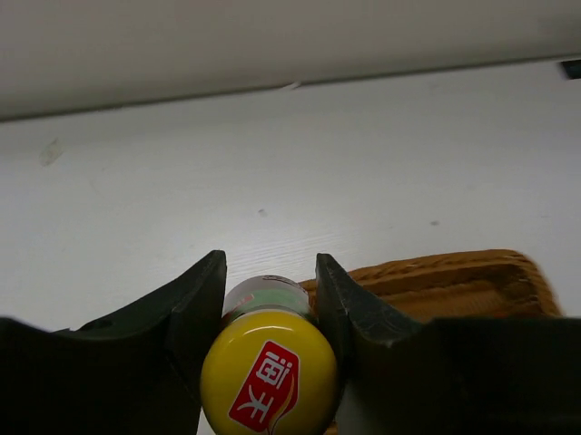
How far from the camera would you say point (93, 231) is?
About 398 mm.
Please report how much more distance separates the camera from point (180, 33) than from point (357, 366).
Point (180, 33) is farther by 326 mm.
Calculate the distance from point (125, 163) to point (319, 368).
It's about 412 mm.
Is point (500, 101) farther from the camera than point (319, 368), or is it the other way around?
Point (500, 101).
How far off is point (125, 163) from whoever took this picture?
I'd say 430 mm.
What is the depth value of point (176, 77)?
444 mm from the camera.
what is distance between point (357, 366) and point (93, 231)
Just about 405 mm.
